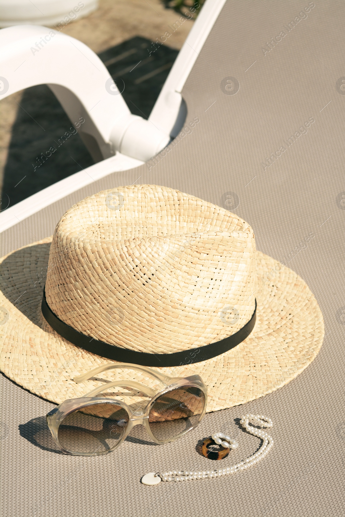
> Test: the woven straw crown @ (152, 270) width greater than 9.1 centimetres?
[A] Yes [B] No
A
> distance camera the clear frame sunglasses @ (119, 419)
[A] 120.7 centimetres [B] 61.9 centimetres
B
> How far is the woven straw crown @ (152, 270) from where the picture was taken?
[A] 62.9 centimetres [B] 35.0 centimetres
A
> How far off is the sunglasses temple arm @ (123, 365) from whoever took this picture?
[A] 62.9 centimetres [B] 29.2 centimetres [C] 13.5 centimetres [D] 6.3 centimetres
A
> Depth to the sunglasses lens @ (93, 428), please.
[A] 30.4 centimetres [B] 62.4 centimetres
B
